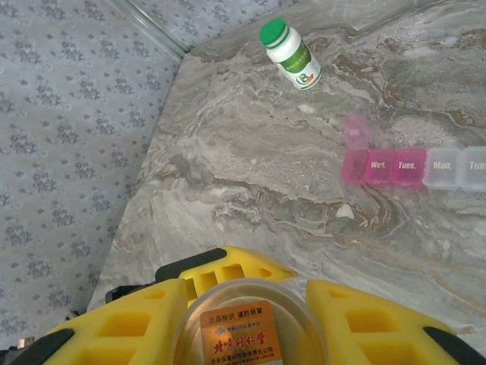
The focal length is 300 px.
A grasp on the white bottle requires a jaw opening of about 2 inches.
Going straight from the white bottle at (287,51) to the pink case at (408,163) covers 9 inches.
A ruler laid along the white bottle would read about 4 inches.
